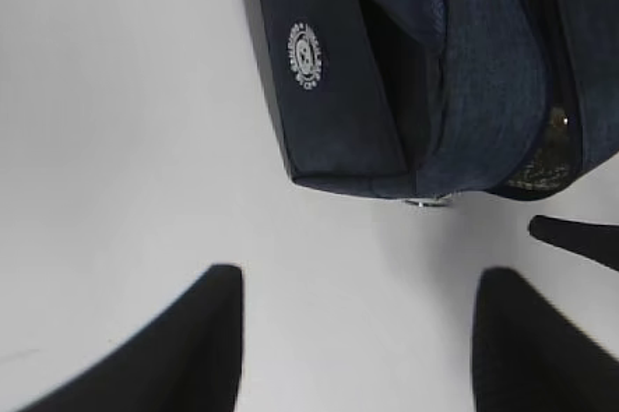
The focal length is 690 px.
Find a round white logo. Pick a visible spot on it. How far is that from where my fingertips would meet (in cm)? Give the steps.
Where the fingertips would meet: pixel (365, 328), depth ~ 12.0 cm
Round white logo: pixel (303, 48), depth ~ 31.8 cm
Forward = object depth - fingertip depth = 31.8 - 12.0 = 19.8 cm
Right of the fingertips ~ -2.5 cm
Down from the fingertips ~ -7.8 cm
Distance = sqrt(forward**2 + right**2 + down**2) = sqrt(19.8**2 + (-2.5)**2 + (-7.8)**2) = 21.4 cm
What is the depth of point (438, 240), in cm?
44.5
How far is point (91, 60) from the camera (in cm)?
38.8
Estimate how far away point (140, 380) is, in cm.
7.9
